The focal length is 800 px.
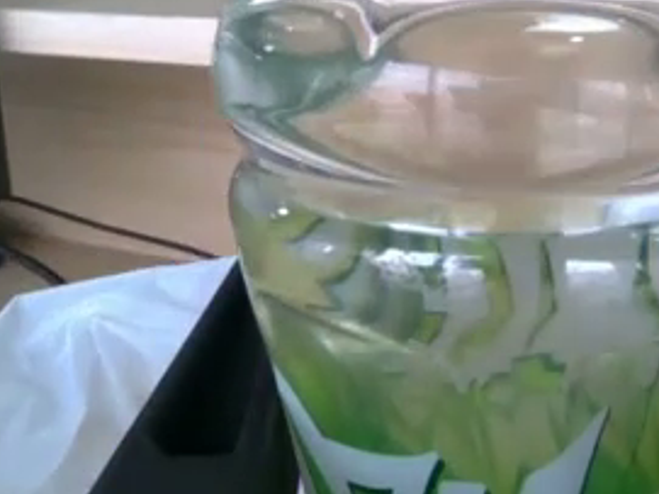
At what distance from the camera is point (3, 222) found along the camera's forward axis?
1.833 feet

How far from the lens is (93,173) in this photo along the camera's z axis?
504mm

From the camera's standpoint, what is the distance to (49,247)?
1.758 feet

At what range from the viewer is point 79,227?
1.748 feet
